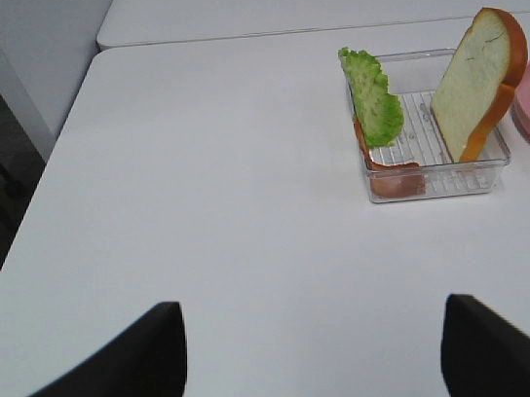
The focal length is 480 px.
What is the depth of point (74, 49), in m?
0.643
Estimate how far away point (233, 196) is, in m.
0.491
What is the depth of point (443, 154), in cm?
51.6
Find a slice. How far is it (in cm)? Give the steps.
Position in the image: (474, 92)
Edges: (448, 148), (513, 17)
Size in the image = √((513 - 448)² + (148 - 17)²) = 146 px
True size ≈ 13.6 cm
Distance = focal length · true size / size in the image = 480 · 13.6 / 146 = 44.7 cm
